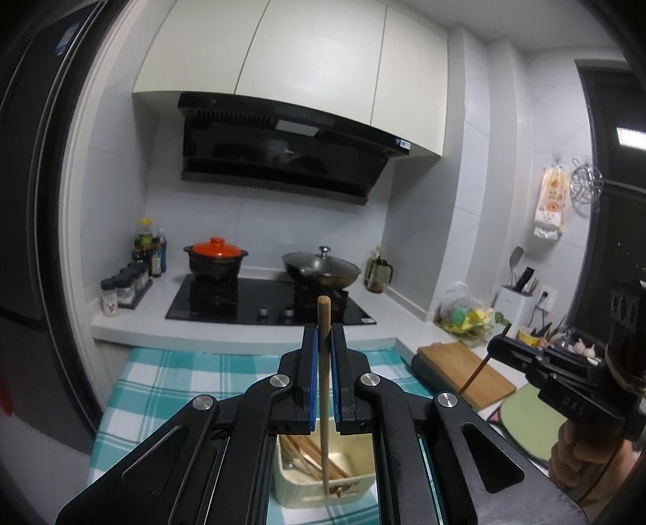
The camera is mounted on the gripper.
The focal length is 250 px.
Of the spot at (151, 404) and the spot at (405, 272), the lower depth value goes to the spot at (151, 404).
Of the spot at (137, 270) and the spot at (299, 193), the lower depth value goes to the spot at (137, 270).
Of the spot at (253, 207) and the spot at (457, 261), the lower depth value goes to the spot at (457, 261).
Seen from the camera, the spot at (523, 197) lies at a depth of 77.7 cm.
In the real scene, the spot at (137, 270) and the spot at (405, 272) are separated by 115.6 cm, point to point.
The distance from the spot at (299, 193) to the spot at (253, 207) is 22.6 cm.
The distance of the spot at (151, 404) from the spot at (457, 261) is about 115.7 cm.
